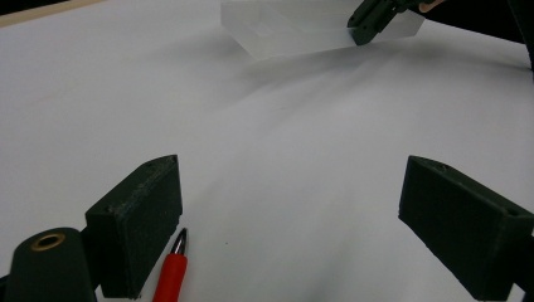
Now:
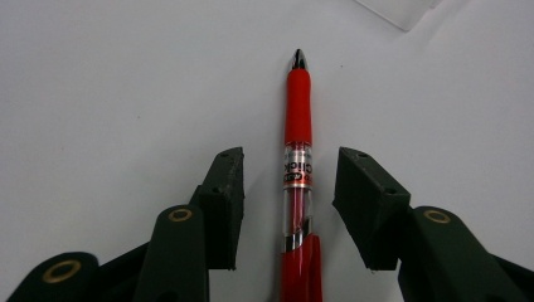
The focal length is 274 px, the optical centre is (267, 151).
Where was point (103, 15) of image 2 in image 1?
[18, 179]
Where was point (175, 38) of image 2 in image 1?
[78, 205]
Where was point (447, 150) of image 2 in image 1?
out of view
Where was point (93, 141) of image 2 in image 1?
out of view
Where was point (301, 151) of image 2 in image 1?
out of view
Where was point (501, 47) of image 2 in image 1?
[381, 222]
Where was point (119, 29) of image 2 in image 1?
[26, 194]
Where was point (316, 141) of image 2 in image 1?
out of view
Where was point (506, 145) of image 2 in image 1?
out of view
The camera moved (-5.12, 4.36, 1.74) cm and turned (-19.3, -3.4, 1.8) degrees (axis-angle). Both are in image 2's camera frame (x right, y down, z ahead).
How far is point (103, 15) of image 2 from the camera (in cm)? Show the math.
Match in image 1: (18, 179)
Lens distortion: small
Corrected for the turn = (18, 179) rotated by (19.3, 3.4, -1.8) degrees = (42, 94)
Parallax in y = 94 - 15 = 79 px
Pixels from centre = 94 - 151 = -57 px
Depth = (focal length * move down - pixels from centre * move ahead) / parallax = (274 * 4.36 - (-57) * 1.74) / 79 = (1194.64 - (-99.18)) / 79 = 1293.82 / 79 = 16.4 cm
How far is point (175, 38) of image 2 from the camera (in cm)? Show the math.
Match in image 1: (78, 205)
Lens distortion: small
Corrected for the turn = (78, 205) rotated by (19.3, 3.4, -1.8) degrees = (103, 117)
Parallax in y = 117 - 38 = 79 px
Pixels from centre = 117 - 151 = -34 px
Depth = (focal length * move down - pixels from centre * move ahead) / parallax = (274 * 4.36 - (-34) * 1.74) / 79 = (1194.64 - (-59.16)) / 79 = 1253.8 / 79 = 15.9 cm
